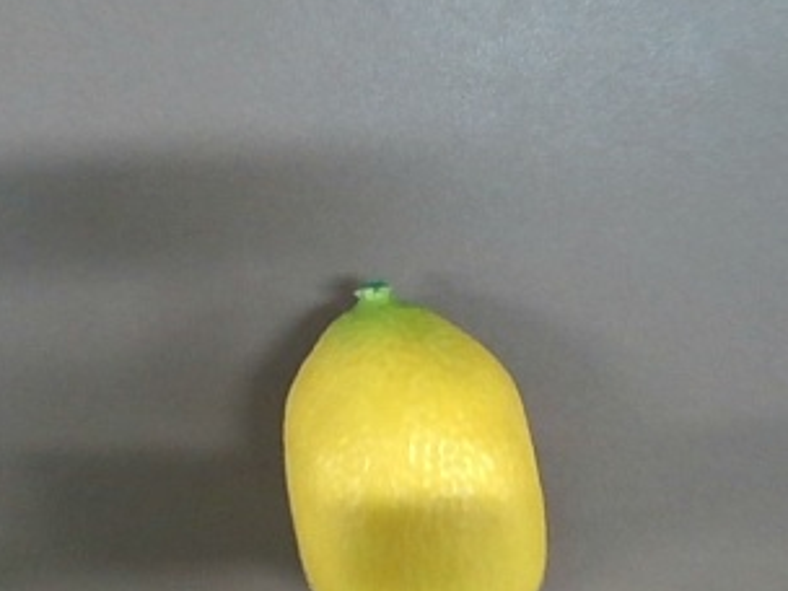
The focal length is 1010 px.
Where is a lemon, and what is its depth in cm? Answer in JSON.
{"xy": [405, 434], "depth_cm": 21.2}
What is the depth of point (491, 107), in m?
0.26
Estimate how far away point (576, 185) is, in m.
0.26
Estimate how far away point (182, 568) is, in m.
0.28
